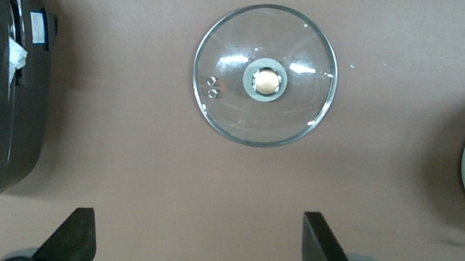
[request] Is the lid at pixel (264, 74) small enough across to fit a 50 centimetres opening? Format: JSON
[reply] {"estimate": true}
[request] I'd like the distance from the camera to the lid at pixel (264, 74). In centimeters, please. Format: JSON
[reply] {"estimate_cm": 54.0}
